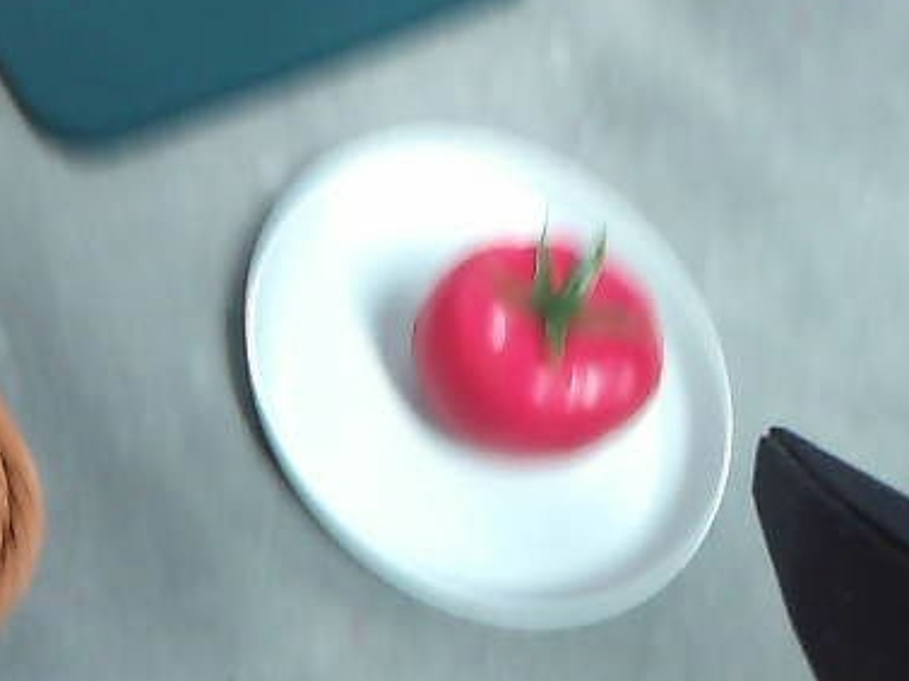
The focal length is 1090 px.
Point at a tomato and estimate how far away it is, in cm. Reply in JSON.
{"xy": [539, 352], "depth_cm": 35.9}
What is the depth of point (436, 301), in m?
0.369
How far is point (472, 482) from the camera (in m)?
0.385
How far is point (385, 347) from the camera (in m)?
0.406
